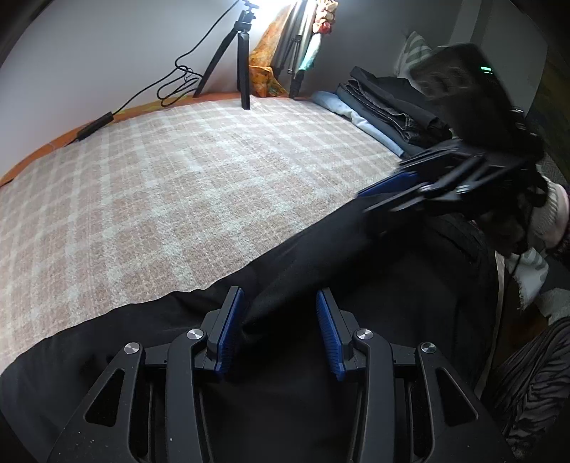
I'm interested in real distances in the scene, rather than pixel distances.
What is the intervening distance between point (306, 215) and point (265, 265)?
0.06 m

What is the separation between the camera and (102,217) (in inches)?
5.42

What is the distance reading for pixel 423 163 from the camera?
148mm

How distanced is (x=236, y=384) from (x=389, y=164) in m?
0.34

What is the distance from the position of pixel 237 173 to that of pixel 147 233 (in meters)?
0.10

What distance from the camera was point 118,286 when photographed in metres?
0.11

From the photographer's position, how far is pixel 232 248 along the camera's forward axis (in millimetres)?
149

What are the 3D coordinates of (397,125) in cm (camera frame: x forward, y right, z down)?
(31.7, 20.9, -20.0)

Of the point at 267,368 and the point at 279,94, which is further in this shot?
the point at 279,94

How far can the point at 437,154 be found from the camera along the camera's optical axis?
140mm

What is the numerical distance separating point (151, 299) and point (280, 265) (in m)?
0.08

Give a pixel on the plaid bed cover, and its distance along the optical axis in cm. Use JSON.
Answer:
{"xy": [178, 185], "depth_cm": 17.5}

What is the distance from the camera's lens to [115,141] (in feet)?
0.68

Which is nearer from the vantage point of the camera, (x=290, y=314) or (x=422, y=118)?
(x=290, y=314)

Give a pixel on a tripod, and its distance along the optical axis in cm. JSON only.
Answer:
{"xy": [242, 61], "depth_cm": 28.1}

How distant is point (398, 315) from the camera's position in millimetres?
128

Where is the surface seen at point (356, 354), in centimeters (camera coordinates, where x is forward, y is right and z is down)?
(6.8, 2.7, 4.3)

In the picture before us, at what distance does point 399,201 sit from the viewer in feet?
0.40

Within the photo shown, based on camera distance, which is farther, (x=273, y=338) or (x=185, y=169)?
(x=185, y=169)
